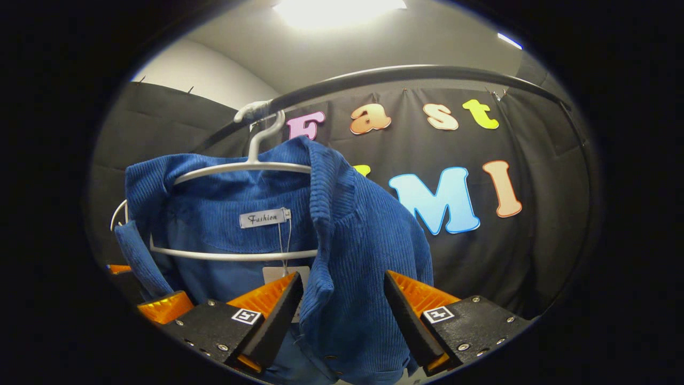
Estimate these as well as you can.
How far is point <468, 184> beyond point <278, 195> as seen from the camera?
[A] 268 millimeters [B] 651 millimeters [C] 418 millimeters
C
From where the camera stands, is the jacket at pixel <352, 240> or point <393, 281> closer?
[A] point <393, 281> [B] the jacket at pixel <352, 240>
A
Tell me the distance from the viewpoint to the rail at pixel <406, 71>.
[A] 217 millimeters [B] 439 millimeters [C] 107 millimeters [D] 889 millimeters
C
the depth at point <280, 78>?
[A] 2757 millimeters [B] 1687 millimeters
B
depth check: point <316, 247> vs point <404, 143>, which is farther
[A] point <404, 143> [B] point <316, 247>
A
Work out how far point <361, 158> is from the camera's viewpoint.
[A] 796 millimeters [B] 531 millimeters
A
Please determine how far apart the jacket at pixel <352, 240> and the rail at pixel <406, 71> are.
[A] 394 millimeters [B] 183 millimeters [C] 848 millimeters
B
